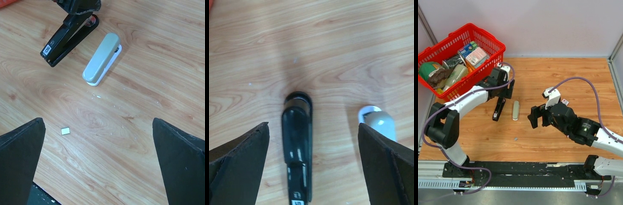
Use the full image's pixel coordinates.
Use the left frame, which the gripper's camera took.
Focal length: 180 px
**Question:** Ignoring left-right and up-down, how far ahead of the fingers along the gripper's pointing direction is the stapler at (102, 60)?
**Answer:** Close to 0.197 metres.

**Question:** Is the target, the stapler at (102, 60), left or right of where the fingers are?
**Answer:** Going by the photo, right.

